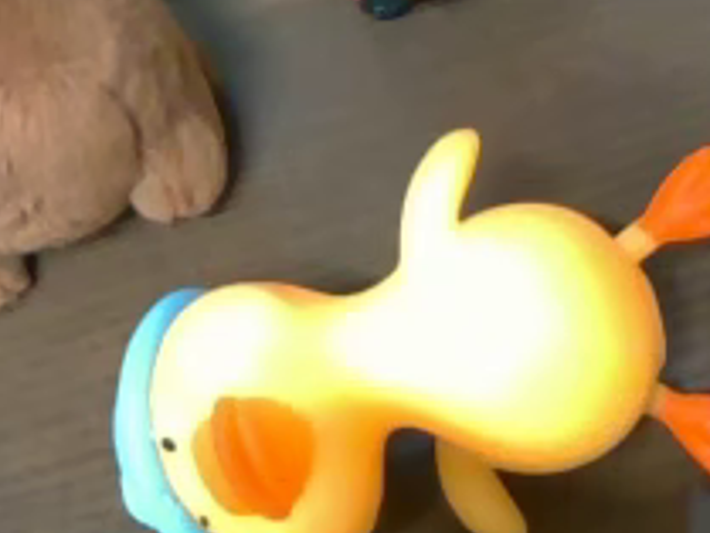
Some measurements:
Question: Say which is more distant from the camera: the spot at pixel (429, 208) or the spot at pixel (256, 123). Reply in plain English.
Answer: Looks like the spot at pixel (256, 123).

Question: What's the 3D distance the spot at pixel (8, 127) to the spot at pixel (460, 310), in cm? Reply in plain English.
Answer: My estimate is 10.9 centimeters.

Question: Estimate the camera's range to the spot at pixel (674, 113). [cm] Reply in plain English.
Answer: It's roughly 26.1 centimeters from the lens.

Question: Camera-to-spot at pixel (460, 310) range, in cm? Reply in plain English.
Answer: Maybe 18.4 centimeters.

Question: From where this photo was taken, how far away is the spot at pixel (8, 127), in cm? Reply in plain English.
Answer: It's about 23.4 centimeters away.

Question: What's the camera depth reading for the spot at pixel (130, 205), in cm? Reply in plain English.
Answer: The depth is 27.0 centimeters.

